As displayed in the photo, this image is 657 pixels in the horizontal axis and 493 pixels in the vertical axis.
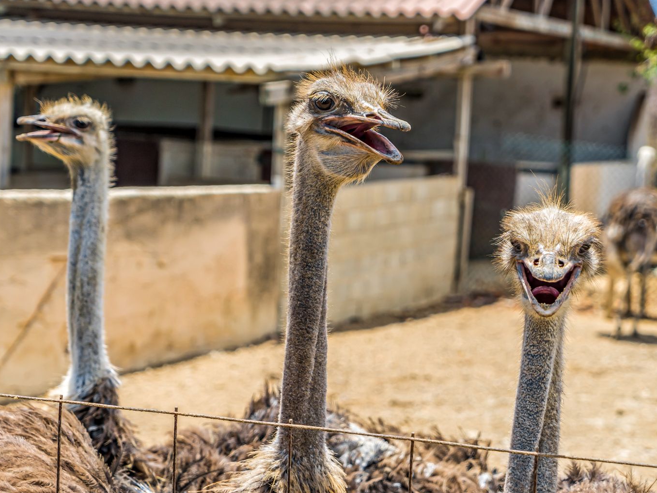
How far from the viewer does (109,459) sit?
401cm

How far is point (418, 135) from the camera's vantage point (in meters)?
15.9

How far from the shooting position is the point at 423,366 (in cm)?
849

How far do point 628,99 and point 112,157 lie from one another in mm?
13167

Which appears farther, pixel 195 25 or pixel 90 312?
pixel 195 25

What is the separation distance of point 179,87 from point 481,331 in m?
5.55

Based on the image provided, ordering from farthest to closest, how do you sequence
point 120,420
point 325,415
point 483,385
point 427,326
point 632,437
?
point 427,326 > point 483,385 > point 632,437 > point 120,420 > point 325,415

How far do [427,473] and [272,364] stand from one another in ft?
13.5

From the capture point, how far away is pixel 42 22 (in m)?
12.5

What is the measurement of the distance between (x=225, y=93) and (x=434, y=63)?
14.8ft

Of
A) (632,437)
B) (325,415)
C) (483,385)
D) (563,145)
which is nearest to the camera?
(325,415)

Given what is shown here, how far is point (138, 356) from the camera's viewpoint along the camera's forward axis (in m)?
7.96

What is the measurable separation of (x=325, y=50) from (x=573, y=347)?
357cm

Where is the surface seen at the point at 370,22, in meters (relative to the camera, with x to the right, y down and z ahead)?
(0.44, -2.35, 12.09)

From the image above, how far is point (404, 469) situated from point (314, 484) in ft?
3.58

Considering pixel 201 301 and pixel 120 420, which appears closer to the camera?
pixel 120 420

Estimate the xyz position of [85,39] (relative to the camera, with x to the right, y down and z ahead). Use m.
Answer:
(-2.30, -1.96, 10.96)

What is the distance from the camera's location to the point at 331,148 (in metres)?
3.11

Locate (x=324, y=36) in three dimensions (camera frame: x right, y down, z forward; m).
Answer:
(-0.04, -2.22, 12.20)

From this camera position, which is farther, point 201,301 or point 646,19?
point 646,19

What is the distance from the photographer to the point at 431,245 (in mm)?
11279

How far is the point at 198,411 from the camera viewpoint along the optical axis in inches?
268

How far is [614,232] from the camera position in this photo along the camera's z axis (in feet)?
32.6
